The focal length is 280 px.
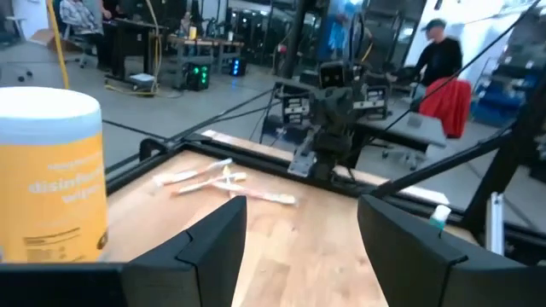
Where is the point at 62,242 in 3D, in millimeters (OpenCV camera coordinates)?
(-236, 96, 303)

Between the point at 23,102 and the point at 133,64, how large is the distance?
15.835 feet

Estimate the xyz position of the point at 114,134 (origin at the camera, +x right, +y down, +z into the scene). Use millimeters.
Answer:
(-1573, -215, 2689)

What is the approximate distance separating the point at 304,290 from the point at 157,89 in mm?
4603

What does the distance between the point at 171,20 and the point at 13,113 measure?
488.9 centimetres

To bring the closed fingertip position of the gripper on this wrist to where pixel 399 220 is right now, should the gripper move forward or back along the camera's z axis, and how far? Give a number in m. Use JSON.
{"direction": "back", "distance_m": 0.030}

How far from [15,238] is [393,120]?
1318 mm

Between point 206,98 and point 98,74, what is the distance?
1.88 metres

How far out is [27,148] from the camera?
24.9 cm

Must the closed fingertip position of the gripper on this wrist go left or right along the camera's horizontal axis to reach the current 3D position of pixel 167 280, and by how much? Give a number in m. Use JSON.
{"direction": "left", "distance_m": 0.028}

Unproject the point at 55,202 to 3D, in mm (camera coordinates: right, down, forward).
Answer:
(-226, 47, 280)

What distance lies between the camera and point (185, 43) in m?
4.60

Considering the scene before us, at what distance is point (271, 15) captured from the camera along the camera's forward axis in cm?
512.5

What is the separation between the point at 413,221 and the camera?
0.263 feet

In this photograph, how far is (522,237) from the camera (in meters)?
0.62

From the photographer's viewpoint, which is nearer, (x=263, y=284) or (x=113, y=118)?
(x=263, y=284)

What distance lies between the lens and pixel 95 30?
4.57m

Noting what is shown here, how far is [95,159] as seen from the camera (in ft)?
1.00

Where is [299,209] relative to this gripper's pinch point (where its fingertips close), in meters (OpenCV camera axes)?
(0.040, 0.092, 0.472)

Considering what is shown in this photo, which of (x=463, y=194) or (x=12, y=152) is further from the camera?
(x=463, y=194)

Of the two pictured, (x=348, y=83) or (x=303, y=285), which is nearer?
(x=303, y=285)

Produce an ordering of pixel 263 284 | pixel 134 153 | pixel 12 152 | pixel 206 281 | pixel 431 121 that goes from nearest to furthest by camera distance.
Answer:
pixel 206 281 < pixel 12 152 < pixel 263 284 < pixel 431 121 < pixel 134 153

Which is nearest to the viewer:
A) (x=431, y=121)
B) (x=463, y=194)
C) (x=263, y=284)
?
(x=263, y=284)

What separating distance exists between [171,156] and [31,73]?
451.1cm

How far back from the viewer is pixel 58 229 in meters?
0.29

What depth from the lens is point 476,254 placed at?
0.199 ft

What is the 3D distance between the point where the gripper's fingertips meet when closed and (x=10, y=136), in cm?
27.9
